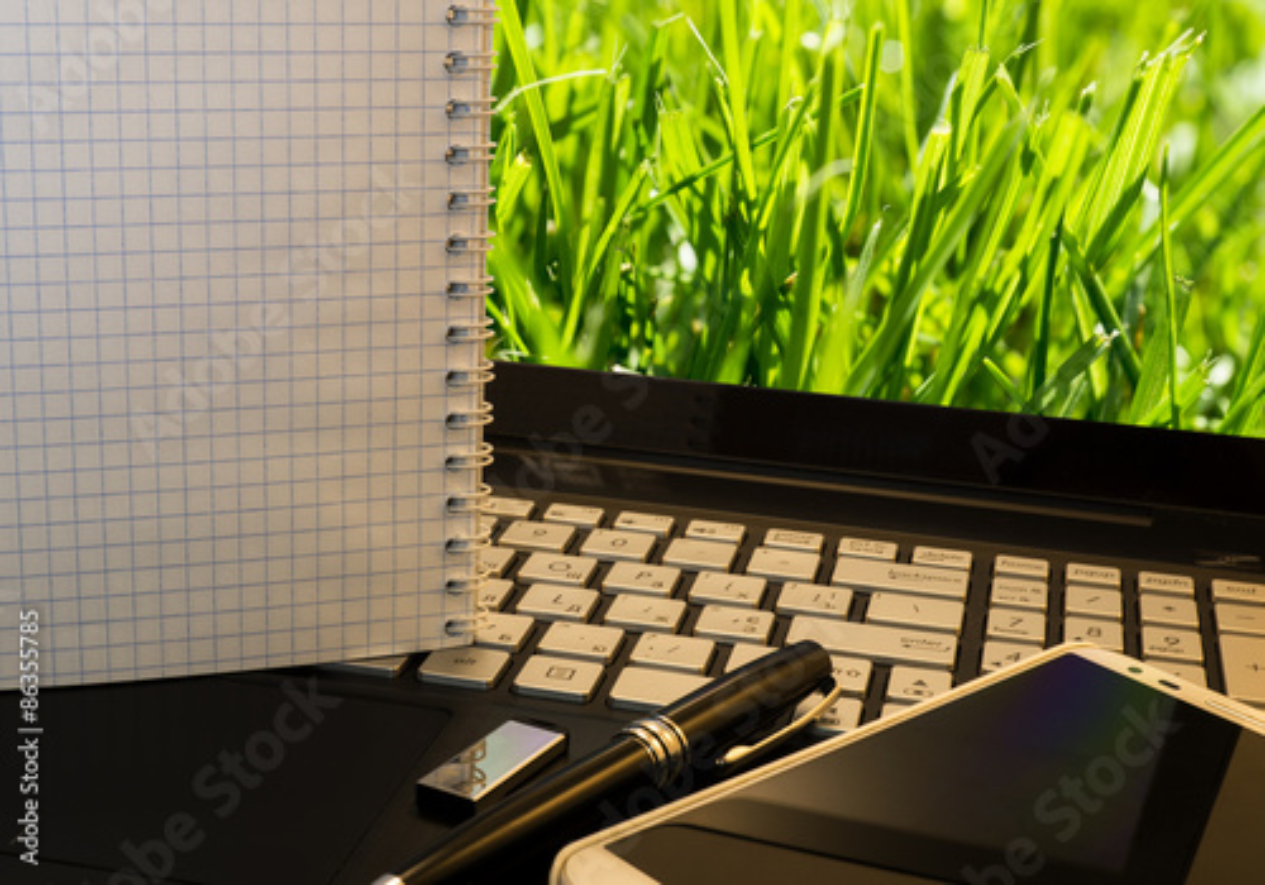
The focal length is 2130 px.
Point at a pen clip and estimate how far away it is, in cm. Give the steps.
Pixel: (780, 734)
Edge pixels: (717, 767), (841, 694)
Apparent span = sqrt((841 - 717)^2 + (767 - 694)^2) = 144 px
True span: about 2.9 cm
Depth = focal length * true span / apparent span = 2130 * 2.9 / 144 = 42.9 cm
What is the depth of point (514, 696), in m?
0.454
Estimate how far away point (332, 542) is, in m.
0.457
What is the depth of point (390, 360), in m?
0.451
